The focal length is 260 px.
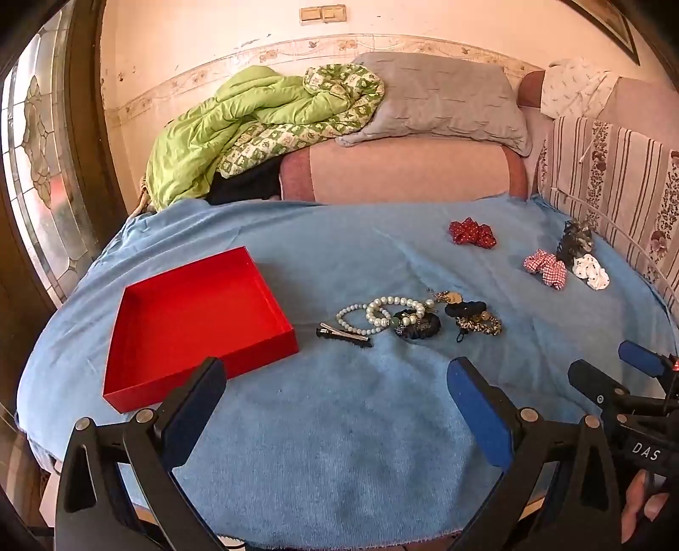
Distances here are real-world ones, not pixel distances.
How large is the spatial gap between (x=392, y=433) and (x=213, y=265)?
0.376 metres

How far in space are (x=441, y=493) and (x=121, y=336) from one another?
0.419 meters

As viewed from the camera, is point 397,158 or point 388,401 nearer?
point 388,401

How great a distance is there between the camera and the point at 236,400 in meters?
0.227

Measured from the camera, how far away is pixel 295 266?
1.420ft

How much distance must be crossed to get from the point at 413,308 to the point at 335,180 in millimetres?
498

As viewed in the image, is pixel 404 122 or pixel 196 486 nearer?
pixel 196 486

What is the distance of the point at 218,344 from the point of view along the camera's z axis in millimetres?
289

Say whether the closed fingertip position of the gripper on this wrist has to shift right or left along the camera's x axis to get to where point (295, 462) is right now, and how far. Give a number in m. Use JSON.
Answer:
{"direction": "left", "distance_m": 0.034}

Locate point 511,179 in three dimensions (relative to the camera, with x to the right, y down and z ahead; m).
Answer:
(0.564, -0.337, 0.662)

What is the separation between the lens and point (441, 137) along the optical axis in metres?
0.657

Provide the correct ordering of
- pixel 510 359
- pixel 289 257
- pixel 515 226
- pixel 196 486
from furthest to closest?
1. pixel 515 226
2. pixel 289 257
3. pixel 510 359
4. pixel 196 486

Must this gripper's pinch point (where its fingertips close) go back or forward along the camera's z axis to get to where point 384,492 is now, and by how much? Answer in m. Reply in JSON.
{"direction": "forward", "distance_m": 0.020}

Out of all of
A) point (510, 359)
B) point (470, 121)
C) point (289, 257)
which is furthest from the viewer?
point (470, 121)

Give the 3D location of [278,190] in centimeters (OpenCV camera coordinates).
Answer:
(-18.3, -29.0, 76.3)

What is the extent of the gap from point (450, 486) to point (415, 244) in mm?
401

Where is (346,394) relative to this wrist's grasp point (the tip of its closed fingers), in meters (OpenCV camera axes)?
(0.008, 0.070, 0.099)

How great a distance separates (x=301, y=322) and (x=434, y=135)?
2.249 feet

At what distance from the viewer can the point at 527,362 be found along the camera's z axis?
0.226 metres

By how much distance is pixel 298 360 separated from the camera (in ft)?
0.884

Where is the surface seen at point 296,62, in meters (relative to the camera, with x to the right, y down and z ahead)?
(-0.151, -0.812, 0.693)

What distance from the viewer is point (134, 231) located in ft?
1.994

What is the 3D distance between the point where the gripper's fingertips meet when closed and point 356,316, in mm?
194

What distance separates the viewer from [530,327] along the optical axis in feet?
0.875

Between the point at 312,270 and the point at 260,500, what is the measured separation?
33.4 cm

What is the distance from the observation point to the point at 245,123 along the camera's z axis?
2.243 feet

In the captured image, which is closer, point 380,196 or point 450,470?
point 450,470
